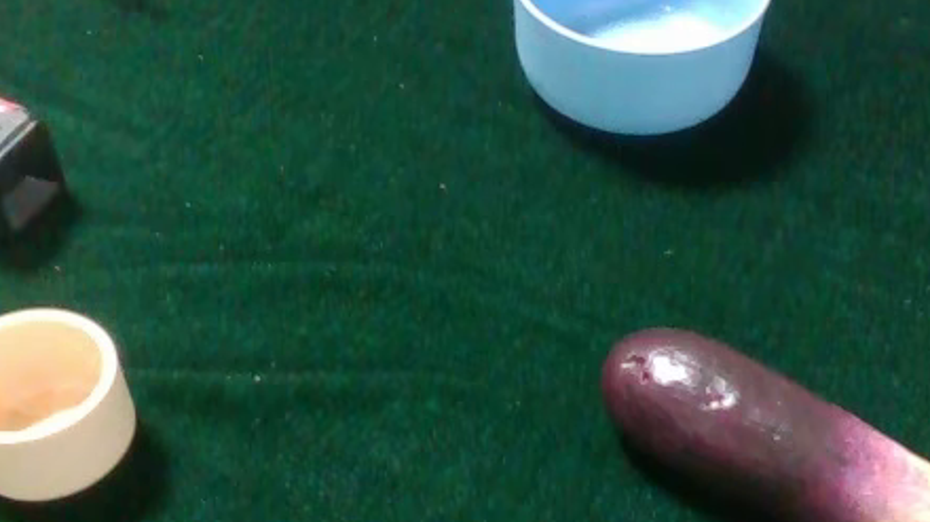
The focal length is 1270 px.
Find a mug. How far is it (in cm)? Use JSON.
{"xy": [32, 400], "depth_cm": 45.1}
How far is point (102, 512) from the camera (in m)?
0.431
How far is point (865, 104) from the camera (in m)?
0.594
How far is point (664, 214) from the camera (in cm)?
53.9
